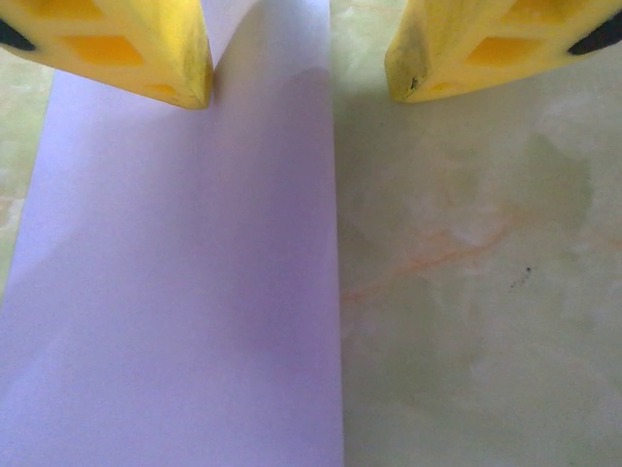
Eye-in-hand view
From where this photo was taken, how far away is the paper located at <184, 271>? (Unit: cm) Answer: Approx. 8.9 centimeters
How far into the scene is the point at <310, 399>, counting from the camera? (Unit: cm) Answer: Approx. 7.5 centimeters
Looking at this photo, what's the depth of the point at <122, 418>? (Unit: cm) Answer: Approx. 8.2 centimeters
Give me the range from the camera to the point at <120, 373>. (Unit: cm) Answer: Approx. 8.5 centimeters
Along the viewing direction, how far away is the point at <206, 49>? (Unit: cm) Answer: Approx. 9.1 centimeters
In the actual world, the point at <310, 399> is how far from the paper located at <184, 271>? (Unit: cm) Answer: Approx. 4.0 centimeters
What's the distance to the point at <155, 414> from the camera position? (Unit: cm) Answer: Approx. 8.1 centimeters
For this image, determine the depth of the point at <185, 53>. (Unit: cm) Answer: Approx. 7.6 centimeters
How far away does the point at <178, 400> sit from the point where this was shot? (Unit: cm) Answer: Approx. 8.0 centimeters
